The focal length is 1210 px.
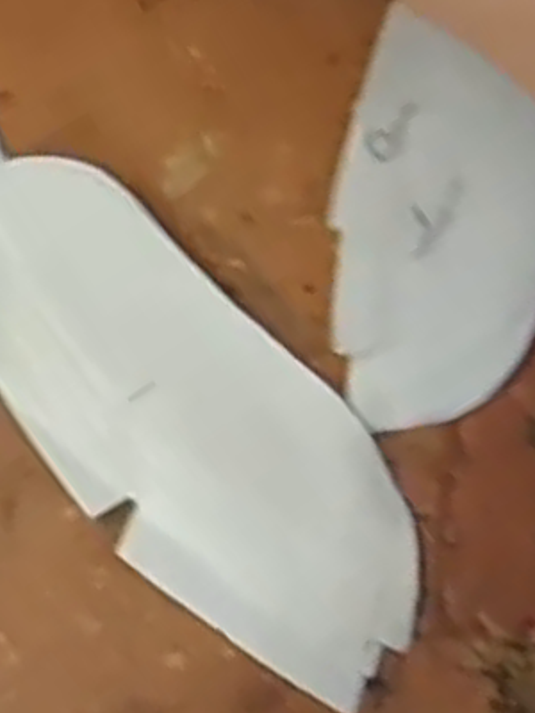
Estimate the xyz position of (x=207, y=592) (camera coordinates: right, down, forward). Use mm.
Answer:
(-21, 85, 438)

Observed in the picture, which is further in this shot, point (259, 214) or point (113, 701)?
point (259, 214)

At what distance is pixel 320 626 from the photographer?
435 mm

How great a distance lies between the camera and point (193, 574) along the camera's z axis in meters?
0.438

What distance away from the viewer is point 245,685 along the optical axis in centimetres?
43.0

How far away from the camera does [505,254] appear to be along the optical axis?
1.486ft

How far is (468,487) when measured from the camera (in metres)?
0.447

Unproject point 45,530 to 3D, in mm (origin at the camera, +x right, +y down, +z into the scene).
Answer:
(-82, 64, 447)

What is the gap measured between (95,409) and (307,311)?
3.55 inches

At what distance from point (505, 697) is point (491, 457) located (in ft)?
0.277

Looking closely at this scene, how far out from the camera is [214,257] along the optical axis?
1.566ft

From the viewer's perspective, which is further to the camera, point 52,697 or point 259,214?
point 259,214

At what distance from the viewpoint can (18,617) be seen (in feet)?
1.444

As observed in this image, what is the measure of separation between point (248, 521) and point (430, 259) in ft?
0.389

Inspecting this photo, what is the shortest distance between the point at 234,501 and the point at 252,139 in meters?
0.147

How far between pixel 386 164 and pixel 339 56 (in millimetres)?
56

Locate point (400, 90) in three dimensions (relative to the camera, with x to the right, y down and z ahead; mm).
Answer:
(52, -104, 468)

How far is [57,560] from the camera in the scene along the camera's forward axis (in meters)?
0.445

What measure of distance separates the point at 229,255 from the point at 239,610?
0.448 feet

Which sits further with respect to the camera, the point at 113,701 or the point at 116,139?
the point at 116,139

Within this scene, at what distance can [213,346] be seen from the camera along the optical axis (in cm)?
44.9
